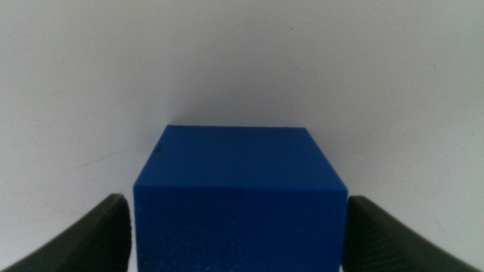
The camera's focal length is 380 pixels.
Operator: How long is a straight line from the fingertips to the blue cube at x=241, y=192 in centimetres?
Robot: 2.8 cm
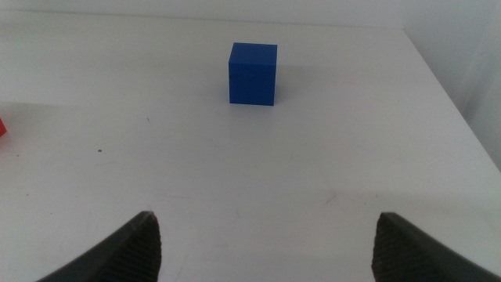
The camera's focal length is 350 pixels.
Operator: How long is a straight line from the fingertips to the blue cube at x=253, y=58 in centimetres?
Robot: 29.8 cm
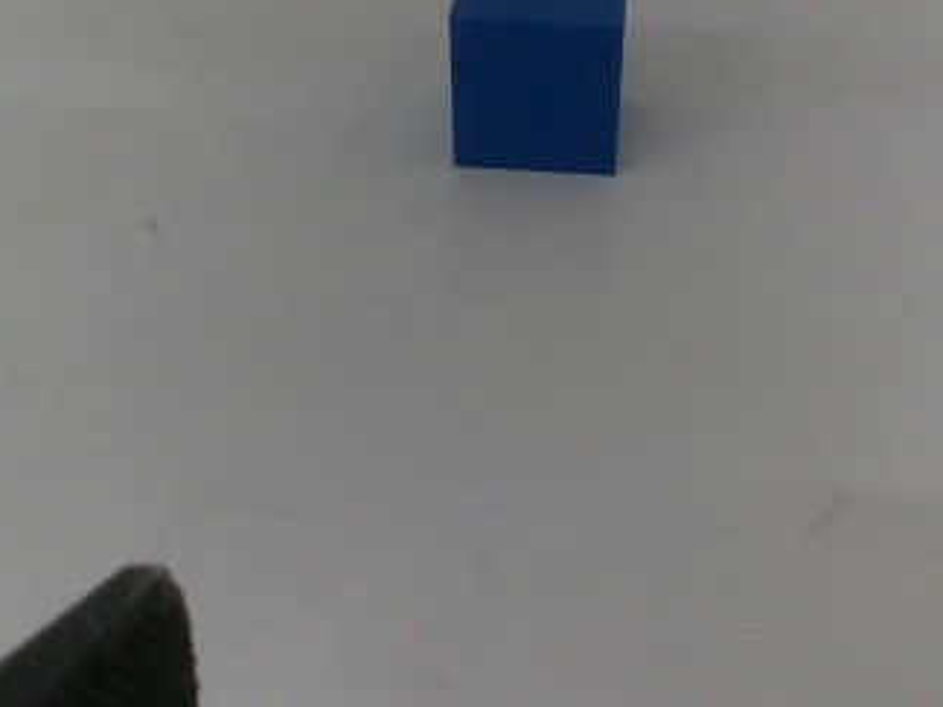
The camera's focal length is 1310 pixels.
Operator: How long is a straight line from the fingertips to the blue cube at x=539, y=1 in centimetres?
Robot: 29.8 cm
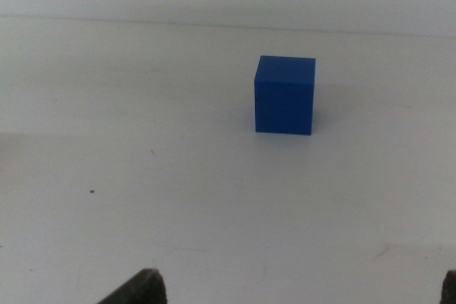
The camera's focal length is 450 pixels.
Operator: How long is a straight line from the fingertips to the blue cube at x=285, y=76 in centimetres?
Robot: 29.6 cm
